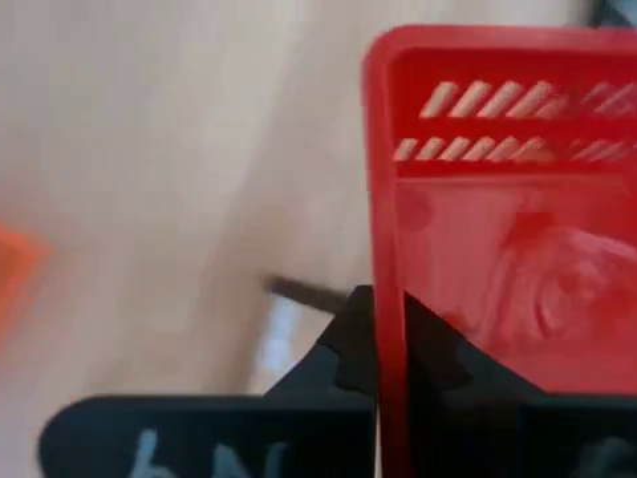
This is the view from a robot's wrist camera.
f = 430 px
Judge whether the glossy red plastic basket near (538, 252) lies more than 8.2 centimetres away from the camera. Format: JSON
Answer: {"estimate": true}
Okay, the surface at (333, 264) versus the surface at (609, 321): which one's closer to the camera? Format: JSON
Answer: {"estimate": "surface at (609, 321)"}
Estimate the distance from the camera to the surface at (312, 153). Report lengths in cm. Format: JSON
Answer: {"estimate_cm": 30}
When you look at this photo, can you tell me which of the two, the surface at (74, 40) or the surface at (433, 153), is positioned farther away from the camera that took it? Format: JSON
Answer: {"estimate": "surface at (74, 40)"}
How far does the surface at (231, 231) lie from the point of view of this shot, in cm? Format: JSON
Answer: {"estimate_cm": 28}
